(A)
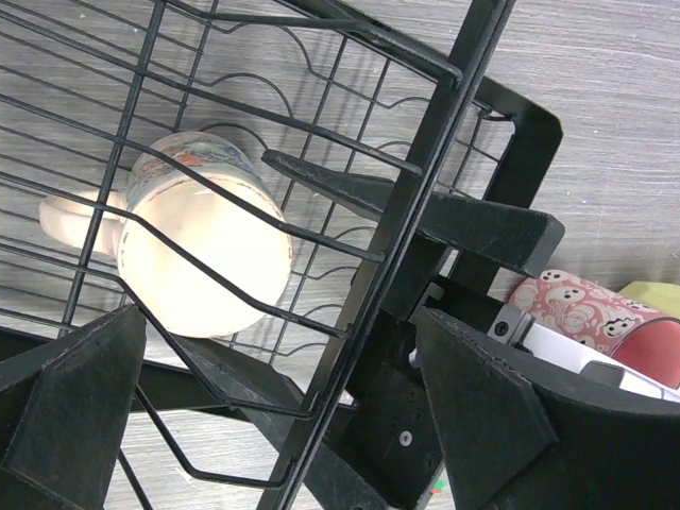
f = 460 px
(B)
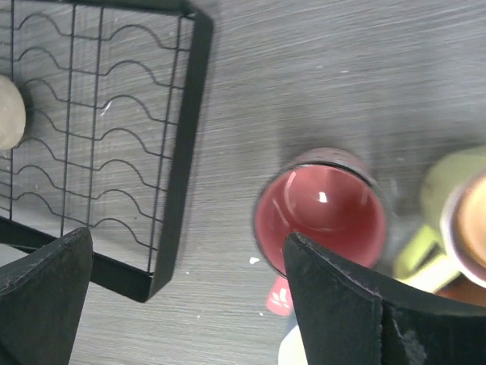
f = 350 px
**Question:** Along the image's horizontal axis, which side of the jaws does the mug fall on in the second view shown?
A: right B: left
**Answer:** A: right

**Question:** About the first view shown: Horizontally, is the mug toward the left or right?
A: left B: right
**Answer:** A: left

